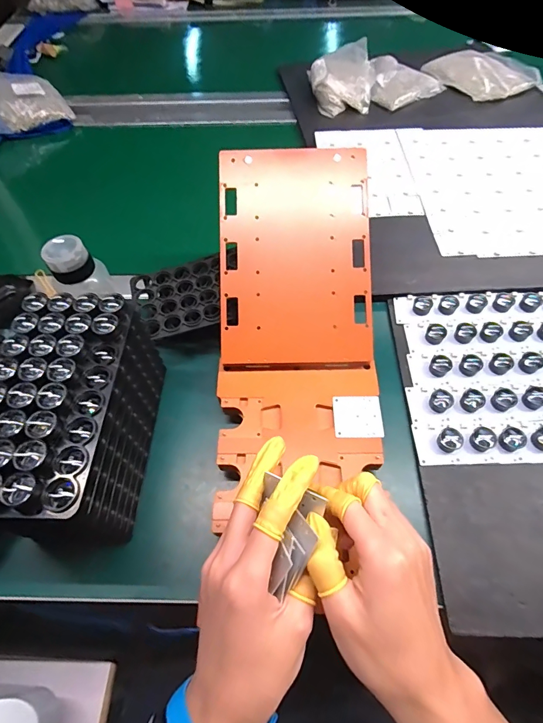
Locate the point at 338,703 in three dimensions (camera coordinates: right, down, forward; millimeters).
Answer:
(73, 374, 423)

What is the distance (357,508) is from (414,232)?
435 millimetres

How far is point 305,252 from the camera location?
0.42 metres

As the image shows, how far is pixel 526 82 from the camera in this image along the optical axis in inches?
28.99

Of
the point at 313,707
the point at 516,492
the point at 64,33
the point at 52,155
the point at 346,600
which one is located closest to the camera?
the point at 346,600

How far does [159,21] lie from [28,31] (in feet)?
1.11

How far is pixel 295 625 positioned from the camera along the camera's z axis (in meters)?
0.23

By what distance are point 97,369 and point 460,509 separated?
35.5 centimetres

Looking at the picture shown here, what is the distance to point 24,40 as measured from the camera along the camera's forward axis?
39.10 inches

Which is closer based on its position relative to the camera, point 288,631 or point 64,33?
point 288,631

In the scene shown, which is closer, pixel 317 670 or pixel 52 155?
pixel 317 670

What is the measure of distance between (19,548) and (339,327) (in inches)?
14.96

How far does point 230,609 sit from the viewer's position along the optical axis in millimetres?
223

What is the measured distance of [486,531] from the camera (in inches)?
13.98

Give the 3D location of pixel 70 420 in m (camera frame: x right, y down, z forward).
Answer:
(-0.157, 0.046, 0.302)

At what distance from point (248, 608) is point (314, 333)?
26.1cm

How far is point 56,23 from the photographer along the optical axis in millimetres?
1017

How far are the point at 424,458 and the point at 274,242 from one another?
0.900ft

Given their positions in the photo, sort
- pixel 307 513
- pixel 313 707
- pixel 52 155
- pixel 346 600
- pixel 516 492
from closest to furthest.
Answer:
pixel 346 600, pixel 307 513, pixel 516 492, pixel 313 707, pixel 52 155

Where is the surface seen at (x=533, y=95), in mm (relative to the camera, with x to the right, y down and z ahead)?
(511, -518, 754)

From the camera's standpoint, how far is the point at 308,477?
0.837 feet

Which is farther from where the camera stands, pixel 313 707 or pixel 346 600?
pixel 313 707

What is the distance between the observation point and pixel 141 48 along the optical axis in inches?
42.81
